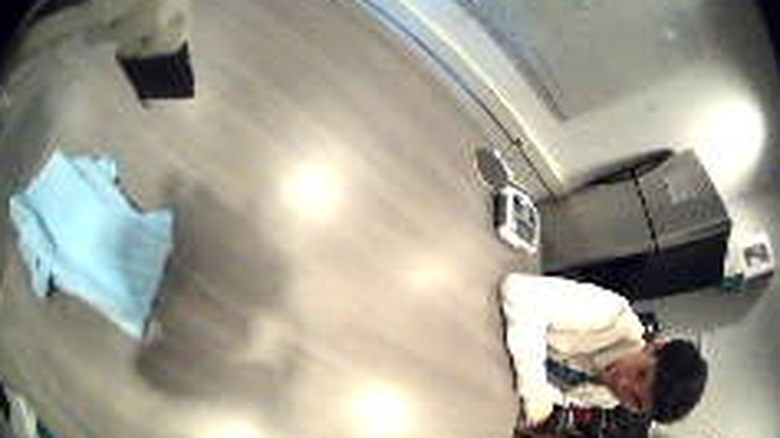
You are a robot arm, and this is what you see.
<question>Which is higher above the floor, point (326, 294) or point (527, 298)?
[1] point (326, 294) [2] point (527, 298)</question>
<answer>2</answer>
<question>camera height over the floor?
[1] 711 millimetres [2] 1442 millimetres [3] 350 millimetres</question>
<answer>3</answer>
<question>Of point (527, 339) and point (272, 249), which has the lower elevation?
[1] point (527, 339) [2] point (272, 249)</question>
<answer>2</answer>
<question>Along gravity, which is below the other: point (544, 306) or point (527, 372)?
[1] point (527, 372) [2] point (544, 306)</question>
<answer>1</answer>
